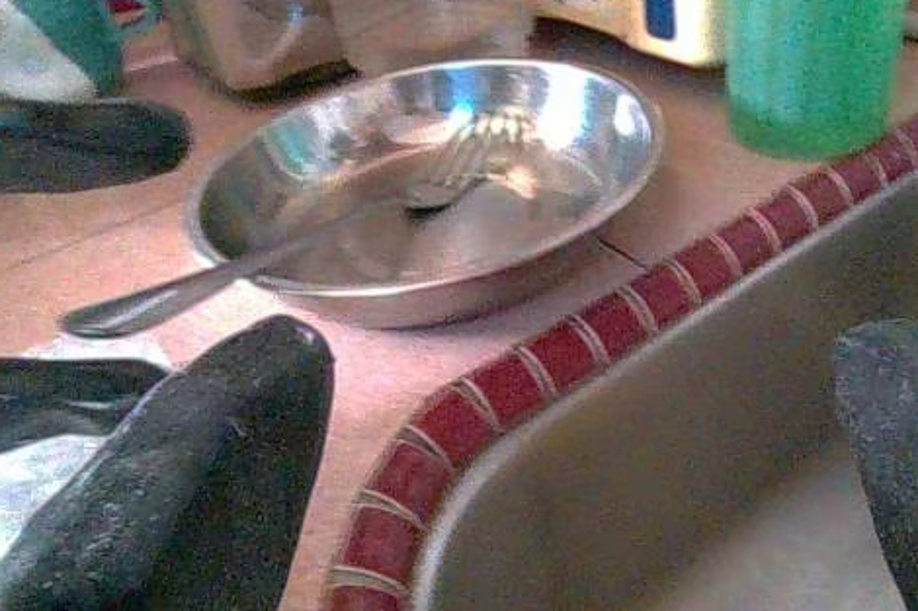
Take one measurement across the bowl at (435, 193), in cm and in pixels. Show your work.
Actual span ~ 15.0 cm
Edges: (200, 252), (661, 137)
Apparent span = sqrt((661 - 200)**2 + (252 - 137)**2) = 475 px
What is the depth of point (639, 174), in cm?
24.0
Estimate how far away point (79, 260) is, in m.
0.313
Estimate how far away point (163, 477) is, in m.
0.063
